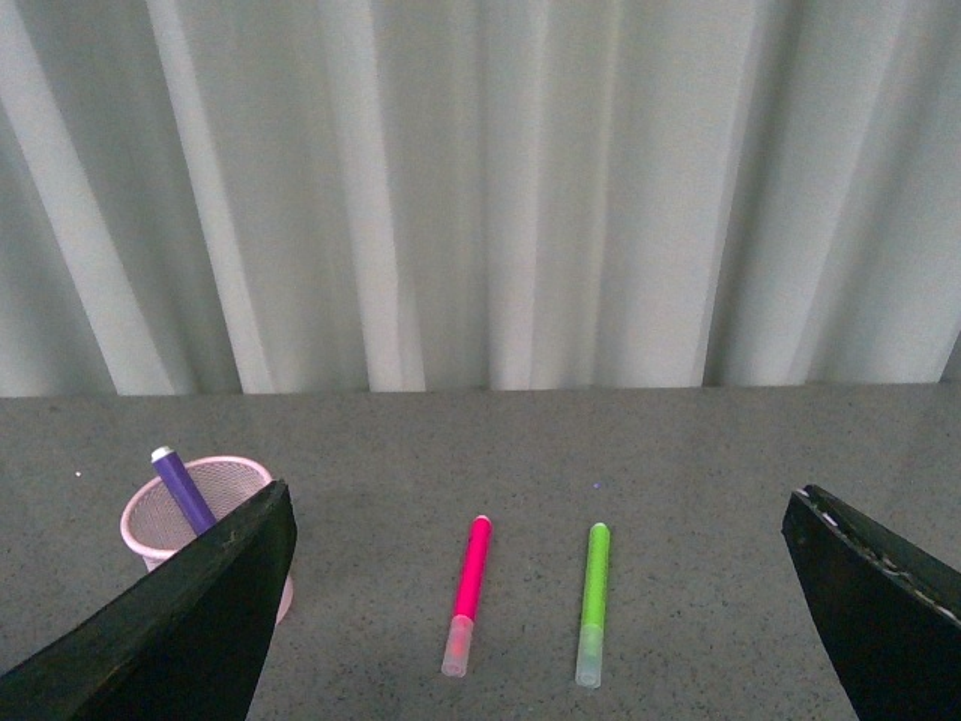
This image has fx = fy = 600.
how far is the pink pen in front of gripper along the direction its pointing
Use inches. No need to be exact. Reply in plain English.
=> Close to 9 inches.
Determine whether the pink pen is positioned to the right of the gripper in the frame.
=> No
From the wrist camera's point of view, how high or low is the pink pen relative to the gripper's aim? Use inches. No need to be exact. Reply in plain English.
=> The pink pen is 11 inches down.
